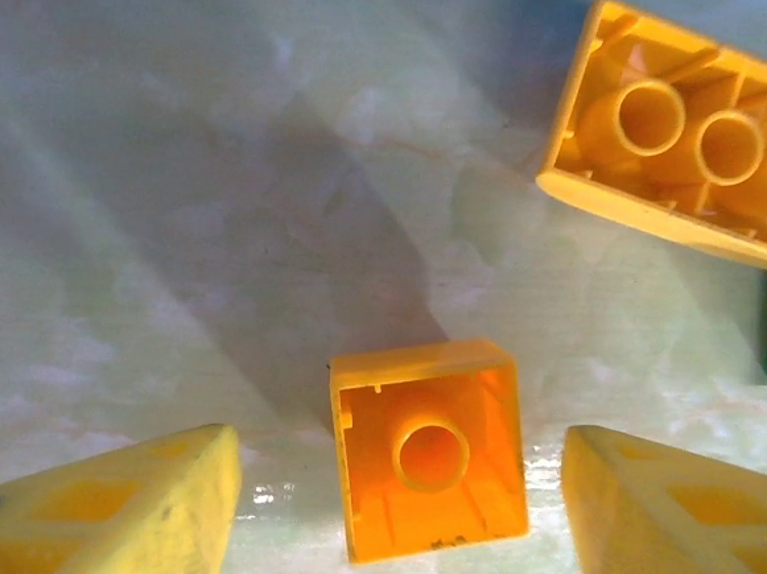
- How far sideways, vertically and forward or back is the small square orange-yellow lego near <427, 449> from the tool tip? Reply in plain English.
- It's 0.5 cm to the right, 0.5 cm down and 0.2 cm back.
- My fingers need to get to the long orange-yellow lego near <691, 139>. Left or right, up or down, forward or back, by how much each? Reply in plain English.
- Shift 5.1 cm to the right, 4.6 cm up and 2.1 cm forward.
